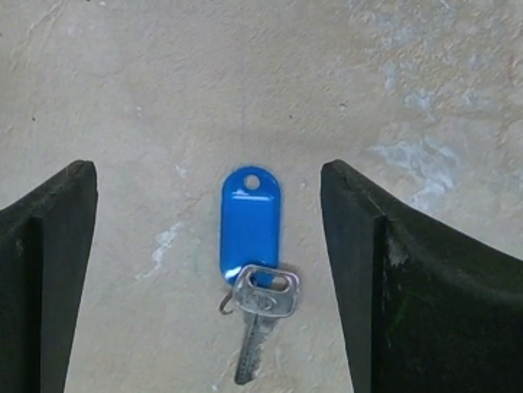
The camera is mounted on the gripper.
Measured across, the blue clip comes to 0.8 inches.
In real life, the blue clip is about 1.5 inches long.
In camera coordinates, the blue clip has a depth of 8.3 inches.
